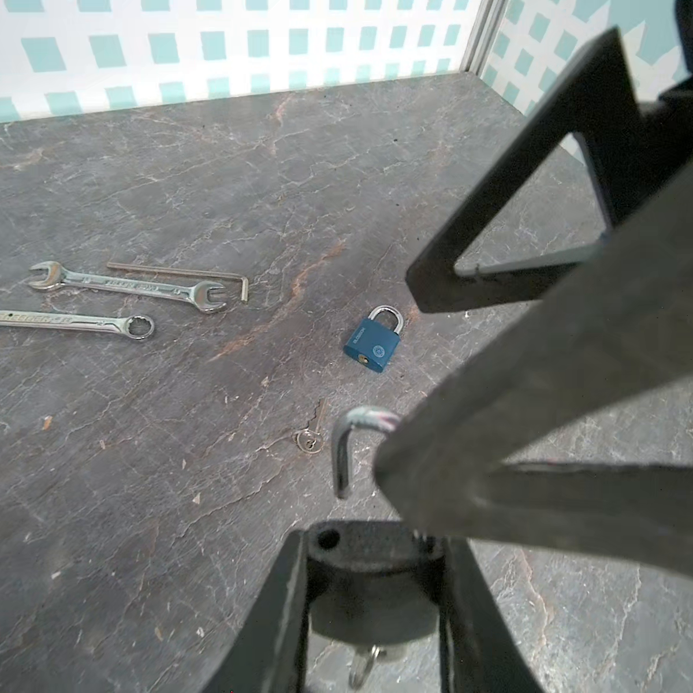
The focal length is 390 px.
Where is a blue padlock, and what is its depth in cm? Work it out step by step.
Position in the image: (372, 342)
Opposite edges: (359, 324), (395, 348)
Span in the image = sqrt((395 - 359)**2 + (348 - 324)**2) = 43 px
True span ~ 3.6 cm
Depth = focal length * true span / span in the image = 390 * 3.6 / 43 = 32.7 cm
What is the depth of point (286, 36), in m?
0.534
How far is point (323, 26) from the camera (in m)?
0.551
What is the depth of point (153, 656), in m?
0.206
